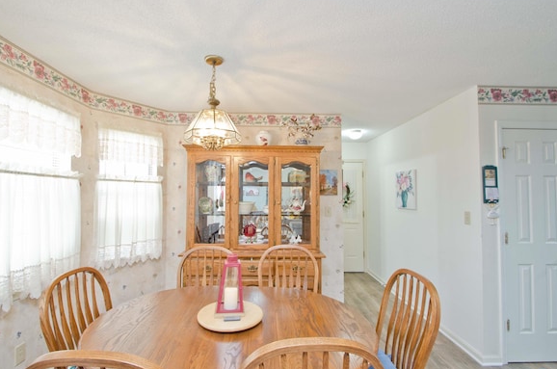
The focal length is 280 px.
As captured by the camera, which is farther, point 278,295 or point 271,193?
point 271,193

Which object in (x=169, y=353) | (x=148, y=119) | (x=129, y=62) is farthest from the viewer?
(x=148, y=119)

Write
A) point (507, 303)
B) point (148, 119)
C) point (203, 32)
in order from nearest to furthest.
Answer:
point (203, 32) < point (507, 303) < point (148, 119)

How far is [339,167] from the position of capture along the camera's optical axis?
130 inches

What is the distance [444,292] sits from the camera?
289 cm

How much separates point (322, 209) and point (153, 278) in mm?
2011

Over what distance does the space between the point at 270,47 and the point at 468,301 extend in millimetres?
2683

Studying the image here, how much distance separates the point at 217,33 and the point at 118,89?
4.57 feet

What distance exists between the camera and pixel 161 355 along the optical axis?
3.58 ft

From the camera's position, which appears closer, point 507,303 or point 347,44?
point 347,44

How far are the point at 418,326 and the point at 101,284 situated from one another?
1677mm

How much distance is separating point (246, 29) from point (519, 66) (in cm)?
203

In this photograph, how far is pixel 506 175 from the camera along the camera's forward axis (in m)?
2.45

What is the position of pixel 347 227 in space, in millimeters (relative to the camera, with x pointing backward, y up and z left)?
(-5031, -762, -1208)

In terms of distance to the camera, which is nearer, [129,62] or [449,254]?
[129,62]

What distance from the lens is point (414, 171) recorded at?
3.46 metres

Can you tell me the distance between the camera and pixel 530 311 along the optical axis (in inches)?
97.0

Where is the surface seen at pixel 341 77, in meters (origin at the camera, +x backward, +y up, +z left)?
(-2.23, 0.85, -0.50)

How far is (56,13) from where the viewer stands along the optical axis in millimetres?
1396

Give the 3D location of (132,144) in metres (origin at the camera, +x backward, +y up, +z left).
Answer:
(-2.77, 0.40, 1.48)

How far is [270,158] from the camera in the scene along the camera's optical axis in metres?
2.92

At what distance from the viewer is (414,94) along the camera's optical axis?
2.65 m

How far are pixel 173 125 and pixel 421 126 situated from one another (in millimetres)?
2856
